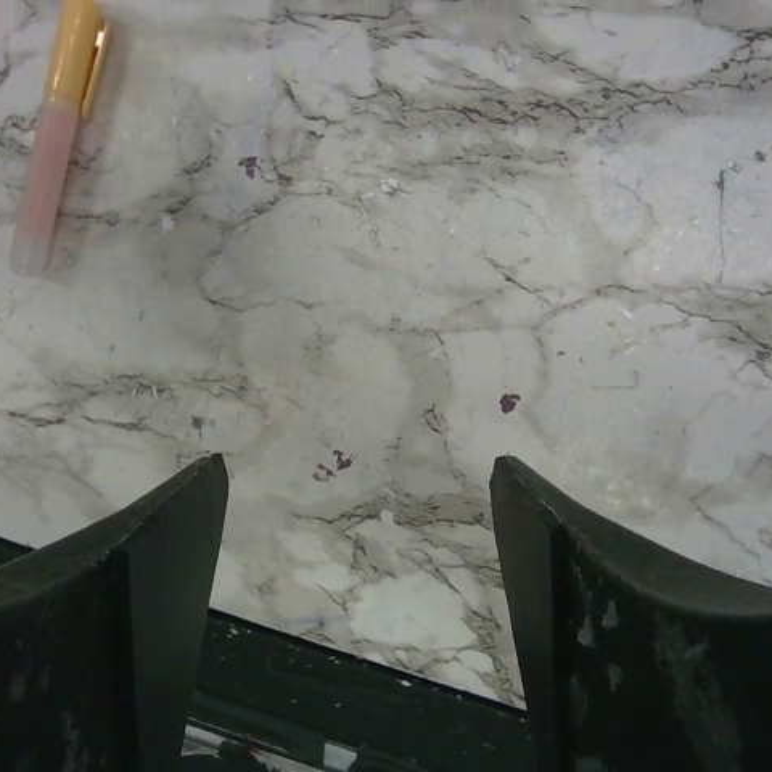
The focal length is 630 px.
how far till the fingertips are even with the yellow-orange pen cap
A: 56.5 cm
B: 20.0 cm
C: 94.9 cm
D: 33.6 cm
B
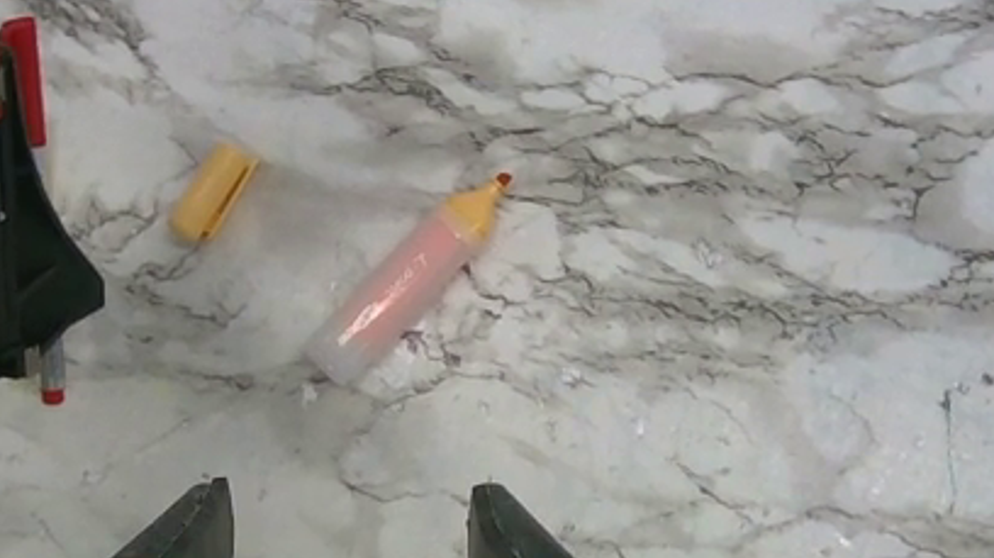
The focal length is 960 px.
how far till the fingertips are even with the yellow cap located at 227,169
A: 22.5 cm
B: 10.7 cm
A
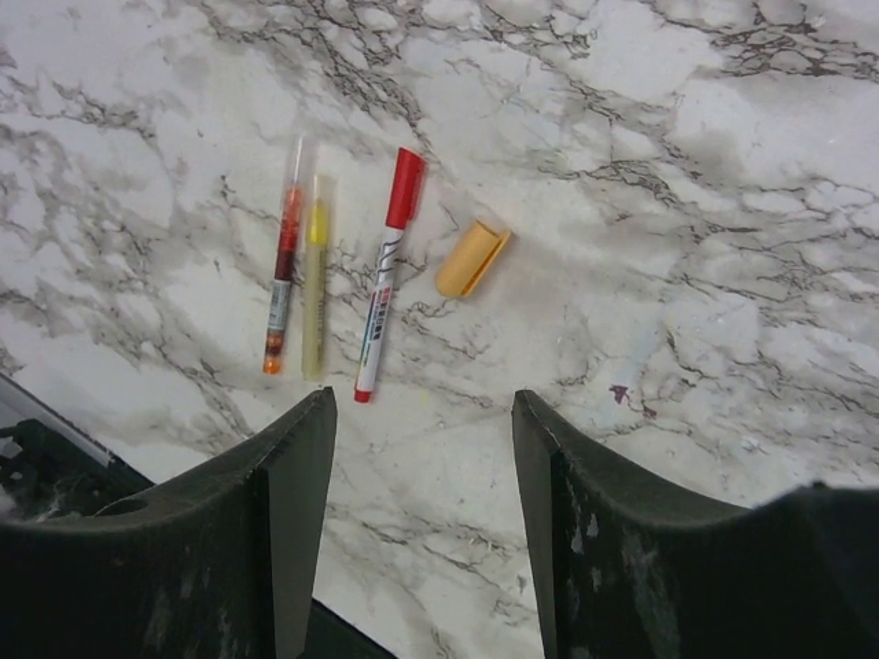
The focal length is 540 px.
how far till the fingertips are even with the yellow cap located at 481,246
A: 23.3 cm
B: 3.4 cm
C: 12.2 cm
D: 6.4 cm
C
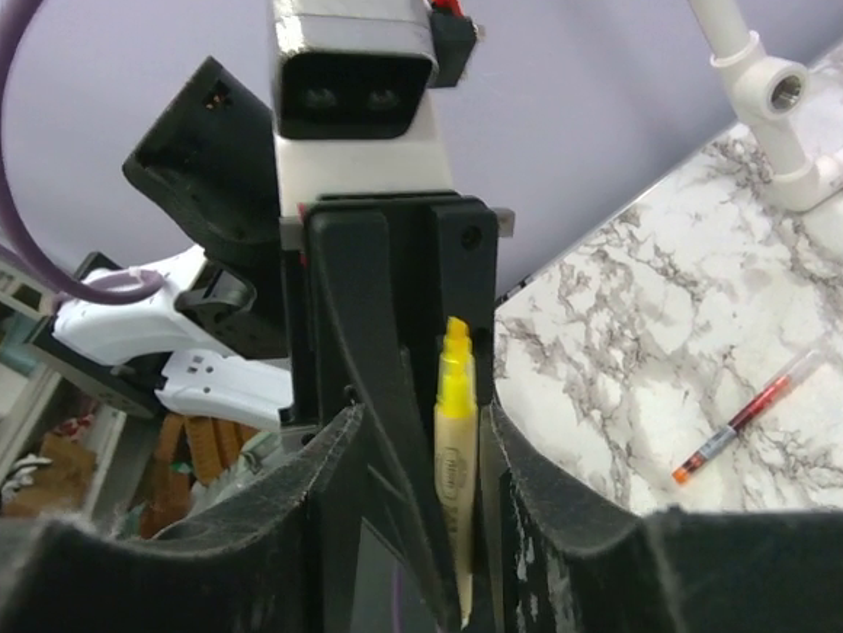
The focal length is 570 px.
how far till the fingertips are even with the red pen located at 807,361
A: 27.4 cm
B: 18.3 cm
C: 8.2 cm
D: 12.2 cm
B
